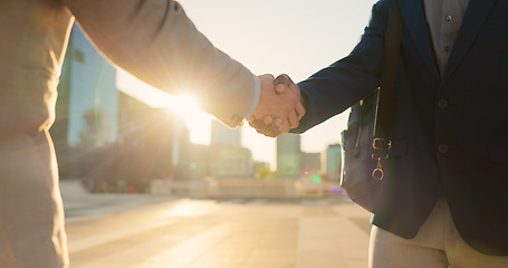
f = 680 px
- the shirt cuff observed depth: 133 centimetres
